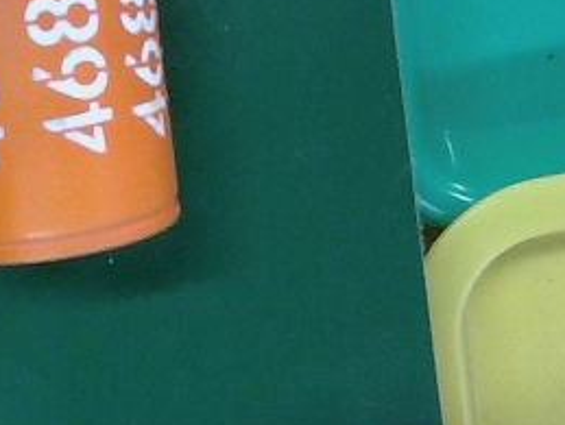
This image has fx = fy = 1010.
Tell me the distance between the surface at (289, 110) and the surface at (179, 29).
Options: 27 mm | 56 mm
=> 27 mm
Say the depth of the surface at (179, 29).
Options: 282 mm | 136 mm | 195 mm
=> 195 mm
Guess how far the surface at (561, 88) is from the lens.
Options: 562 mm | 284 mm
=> 284 mm
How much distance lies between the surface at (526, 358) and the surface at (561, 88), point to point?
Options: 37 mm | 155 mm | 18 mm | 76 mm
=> 76 mm
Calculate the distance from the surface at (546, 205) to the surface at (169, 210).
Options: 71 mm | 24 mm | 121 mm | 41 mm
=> 121 mm
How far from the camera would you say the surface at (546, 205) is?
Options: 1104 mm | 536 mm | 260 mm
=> 260 mm
